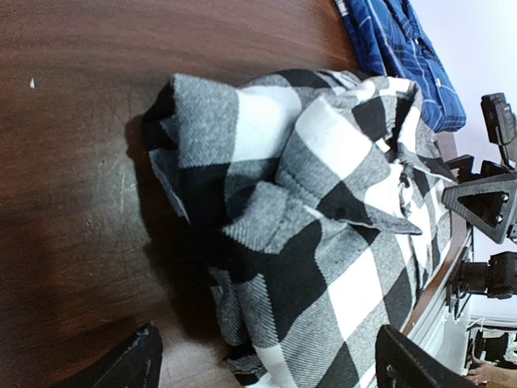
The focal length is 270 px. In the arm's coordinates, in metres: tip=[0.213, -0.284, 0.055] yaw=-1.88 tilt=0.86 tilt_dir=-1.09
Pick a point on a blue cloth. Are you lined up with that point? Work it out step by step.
Blue cloth: at (392, 44)
Where the gripper would land if it went straight down: (268, 342)
Error right in the image: about 0.165 m
Error up in the image: about 0.234 m
Image right, in the arm's axes = (cos(yaw), sin(yaw)) = (cos(-1.88), sin(-1.88)) = (-0.304, -0.953)
Image up, in the arm's axes = (-sin(yaw), cos(yaw)) = (0.953, -0.304)
Move = error right * image right + error up * image up = 0.165 * (-0.304, -0.953) + 0.234 * (0.953, -0.304) = (0.173, -0.228) m
Target = tip + move = (0.213, -0.284) + (0.173, -0.228) = (0.386, -0.512) m
Length of the move = sqrt(0.173^2 + (-0.228)^2) = 0.286 m
Lined up (within 0.02 m)? 0.286 >= 0.02, so no
